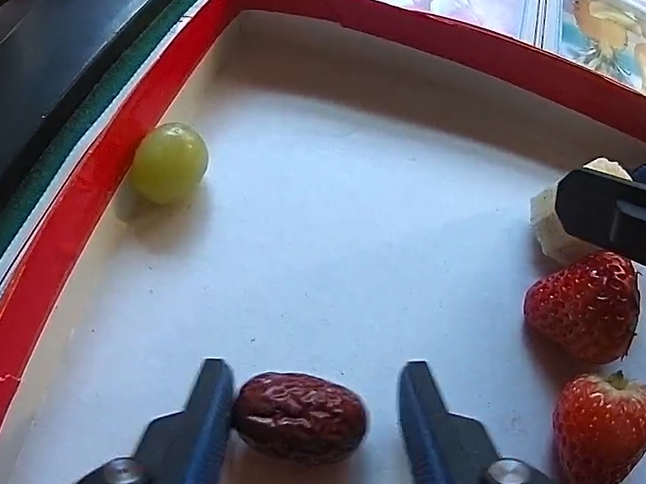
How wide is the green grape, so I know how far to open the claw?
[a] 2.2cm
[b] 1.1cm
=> [a]
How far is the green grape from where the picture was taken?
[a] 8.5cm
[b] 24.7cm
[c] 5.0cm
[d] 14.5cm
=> [d]
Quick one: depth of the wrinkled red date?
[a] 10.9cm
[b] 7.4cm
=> [a]
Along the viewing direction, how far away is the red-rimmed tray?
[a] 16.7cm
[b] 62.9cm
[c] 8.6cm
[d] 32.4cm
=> [a]
